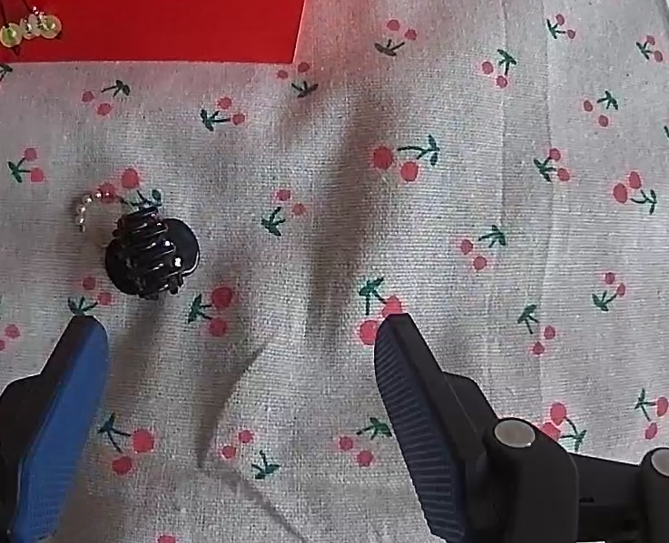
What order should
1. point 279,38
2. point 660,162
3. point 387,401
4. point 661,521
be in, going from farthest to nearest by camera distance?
point 660,162
point 279,38
point 387,401
point 661,521

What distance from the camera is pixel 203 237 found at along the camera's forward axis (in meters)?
0.147

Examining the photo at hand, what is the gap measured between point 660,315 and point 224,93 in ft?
0.504

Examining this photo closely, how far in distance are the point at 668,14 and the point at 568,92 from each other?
0.067 meters

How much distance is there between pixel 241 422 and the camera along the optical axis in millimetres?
138

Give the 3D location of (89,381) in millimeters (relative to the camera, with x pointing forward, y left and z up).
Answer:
(101, 47, -23)

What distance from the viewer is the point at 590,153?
6.26 inches

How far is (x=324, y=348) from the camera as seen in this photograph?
146mm

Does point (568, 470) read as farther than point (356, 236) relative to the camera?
No

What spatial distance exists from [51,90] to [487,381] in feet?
0.494

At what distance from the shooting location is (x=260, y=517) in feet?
0.432

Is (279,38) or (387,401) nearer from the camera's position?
(387,401)

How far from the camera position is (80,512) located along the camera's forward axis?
0.129m

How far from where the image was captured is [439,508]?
0.081m

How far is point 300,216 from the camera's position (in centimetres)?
15.0

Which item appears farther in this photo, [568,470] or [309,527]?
[309,527]

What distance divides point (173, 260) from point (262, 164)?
1.44 inches

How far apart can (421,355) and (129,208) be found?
0.090 m

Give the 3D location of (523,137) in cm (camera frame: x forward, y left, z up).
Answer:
(15.6, -5.7, 3.8)

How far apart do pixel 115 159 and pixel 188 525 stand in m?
0.102

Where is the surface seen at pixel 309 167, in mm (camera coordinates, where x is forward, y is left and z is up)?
(151, 7, 29)

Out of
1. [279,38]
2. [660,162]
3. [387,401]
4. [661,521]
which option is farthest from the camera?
[660,162]

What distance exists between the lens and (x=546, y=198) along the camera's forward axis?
0.510 feet
